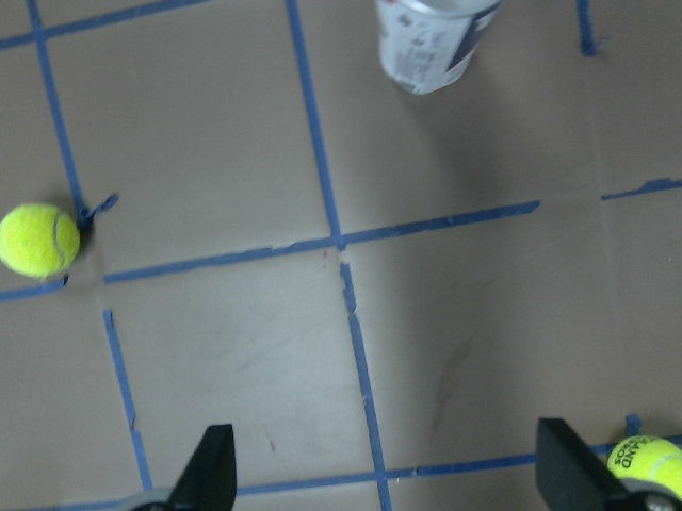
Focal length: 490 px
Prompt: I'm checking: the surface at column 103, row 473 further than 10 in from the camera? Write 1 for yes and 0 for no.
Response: 1

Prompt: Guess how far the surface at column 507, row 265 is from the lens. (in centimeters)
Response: 45.0 cm.

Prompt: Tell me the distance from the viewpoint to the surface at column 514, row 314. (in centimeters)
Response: 45.6 cm.

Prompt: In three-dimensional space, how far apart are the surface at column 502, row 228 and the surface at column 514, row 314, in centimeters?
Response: I get 8.1 cm.

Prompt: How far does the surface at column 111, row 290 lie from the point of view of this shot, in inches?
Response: Roughly 19.1 in from the viewpoint.

